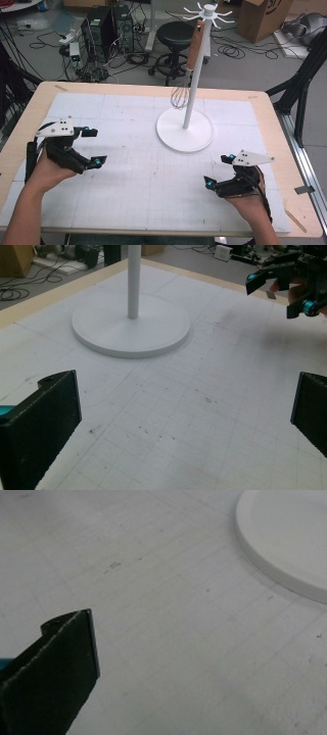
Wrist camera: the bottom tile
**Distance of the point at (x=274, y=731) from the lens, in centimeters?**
The point at (x=274, y=731) sits about 14.2 centimeters away.

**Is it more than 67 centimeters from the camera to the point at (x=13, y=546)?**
No.

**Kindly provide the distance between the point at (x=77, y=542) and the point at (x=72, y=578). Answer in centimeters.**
Roughly 5.0 centimeters in a straight line.

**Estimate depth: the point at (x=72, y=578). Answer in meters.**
The camera is 0.249 meters from the point at (x=72, y=578).

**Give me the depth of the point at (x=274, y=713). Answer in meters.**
Roughly 0.148 meters from the viewpoint.

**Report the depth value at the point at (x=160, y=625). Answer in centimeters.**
Its depth is about 20.0 centimeters.

